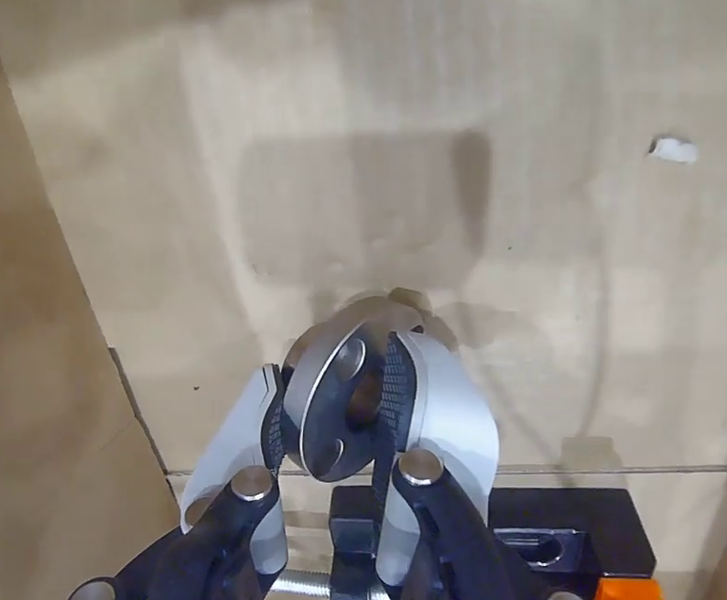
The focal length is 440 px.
Q1. Which of the spot at pixel <252, 198> and the round metal disc at <322, 430> is at the greater distance from the camera?
(A) the round metal disc at <322, 430>
(B) the spot at pixel <252, 198>
A1. (B) the spot at pixel <252, 198>

Q2. What is the depth value of the spot at pixel <110, 308>?
(A) 9.7 centimeters
(B) 3.5 centimeters
(C) 5.8 centimeters
(D) 16.2 centimeters
A2. (D) 16.2 centimeters

Q3. In terms of distance from the camera, does the spot at pixel <467, 42> exceed the spot at pixel <433, 547>?
(A) No
(B) Yes
A3. (B) Yes

Q4. Camera-to-spot at pixel <396, 289> range?
(A) 15.2 centimeters
(B) 9.1 centimeters
A4. (A) 15.2 centimeters

Q5. Estimate the distance from the camera to the spot at pixel <173, 343>.
(A) 103.6 centimeters
(B) 56.3 centimeters
(C) 30.6 centimeters
(D) 16.6 centimeters
A5. (D) 16.6 centimeters

Q6. how far away is the spot at pixel <682, 404> from the camera in this shot
(A) 30.4 centimeters
(B) 8.3 centimeters
(C) 15.9 centimeters
(D) 4.3 centimeters
A6. (C) 15.9 centimeters

Q7. distance from the round metal disc at <322, 430> to the spot at pixel <110, 308>?
(A) 19.9 centimeters
(B) 5.3 centimeters
(C) 10.3 centimeters
(D) 38.7 centimeters
A7. (C) 10.3 centimeters

